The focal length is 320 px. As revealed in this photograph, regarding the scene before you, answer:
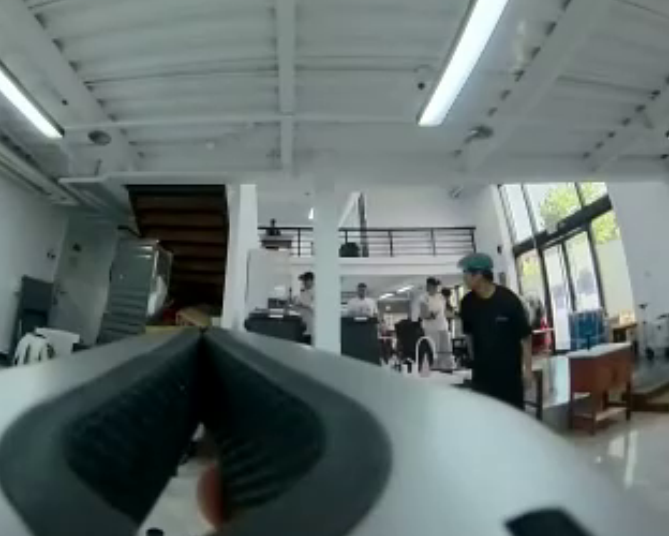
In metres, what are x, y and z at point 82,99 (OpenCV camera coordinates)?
(-1.954, -1.288, 1.781)

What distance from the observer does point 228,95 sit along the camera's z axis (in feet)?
7.19

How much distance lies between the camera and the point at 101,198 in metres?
3.50

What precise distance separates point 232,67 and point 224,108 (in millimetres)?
501

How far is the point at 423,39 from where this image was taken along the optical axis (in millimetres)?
1897

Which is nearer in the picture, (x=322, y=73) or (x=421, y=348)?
(x=322, y=73)

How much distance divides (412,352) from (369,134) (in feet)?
6.93

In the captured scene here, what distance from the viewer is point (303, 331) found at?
3393mm

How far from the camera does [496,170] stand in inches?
141.49

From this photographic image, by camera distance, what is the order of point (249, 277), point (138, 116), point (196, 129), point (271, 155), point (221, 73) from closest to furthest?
point (221, 73), point (138, 116), point (196, 129), point (271, 155), point (249, 277)

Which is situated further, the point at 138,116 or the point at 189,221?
the point at 189,221

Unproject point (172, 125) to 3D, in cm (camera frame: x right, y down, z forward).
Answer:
(-142.5, -127.5, 247.9)

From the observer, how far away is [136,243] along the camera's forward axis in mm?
3065

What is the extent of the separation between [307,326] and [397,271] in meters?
4.13

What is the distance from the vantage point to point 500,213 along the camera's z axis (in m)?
6.76

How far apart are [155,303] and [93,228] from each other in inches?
92.05

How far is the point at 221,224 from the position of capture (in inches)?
153.26

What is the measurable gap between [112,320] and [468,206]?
713.8 cm

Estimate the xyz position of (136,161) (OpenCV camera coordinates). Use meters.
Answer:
(-2.119, -1.097, 2.923)

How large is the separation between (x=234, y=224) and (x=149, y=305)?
50.56 inches

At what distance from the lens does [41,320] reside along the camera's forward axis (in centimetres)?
316.8

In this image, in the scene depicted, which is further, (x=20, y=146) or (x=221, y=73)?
(x=20, y=146)

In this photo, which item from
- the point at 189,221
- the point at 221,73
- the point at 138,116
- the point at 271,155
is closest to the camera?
the point at 221,73
